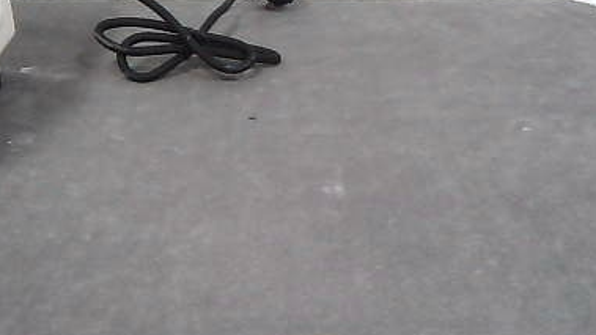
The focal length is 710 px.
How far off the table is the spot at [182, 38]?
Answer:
about 2.3cm
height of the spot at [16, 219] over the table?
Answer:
about 0.0cm
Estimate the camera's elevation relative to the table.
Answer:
about 21.1cm
